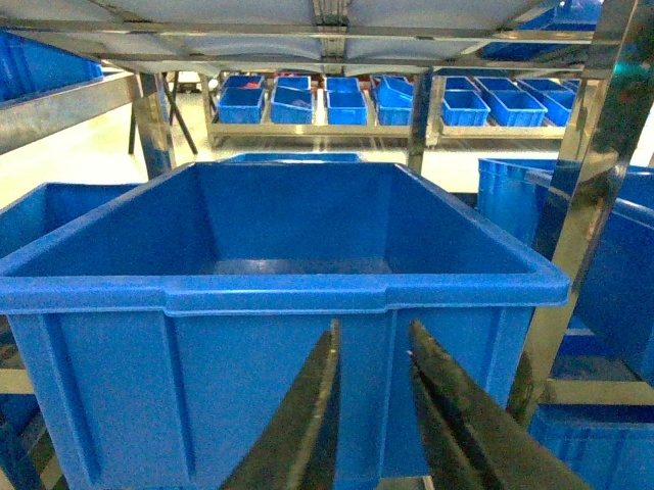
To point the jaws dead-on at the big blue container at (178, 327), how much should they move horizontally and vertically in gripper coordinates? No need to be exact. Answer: It's 10 centimetres to the left and 8 centimetres down.
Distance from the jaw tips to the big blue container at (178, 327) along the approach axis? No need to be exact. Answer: 11 centimetres more.
